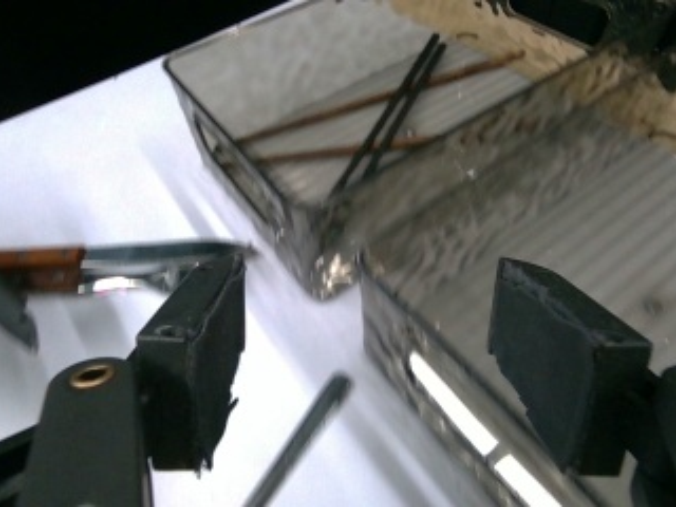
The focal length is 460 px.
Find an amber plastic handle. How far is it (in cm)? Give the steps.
Location: (41, 269)
Edge pixels: (32, 250), (32, 290)
Size in pixels = 290 − 250 = 40 px
Actual size ≈ 2.4 cm
Distance from the camera = focal length × actual size / size in pixels = 460 × 2.4 / 40 = 27.6 cm
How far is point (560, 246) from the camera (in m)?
0.254
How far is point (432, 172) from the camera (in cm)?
21.9
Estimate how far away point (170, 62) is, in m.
0.267
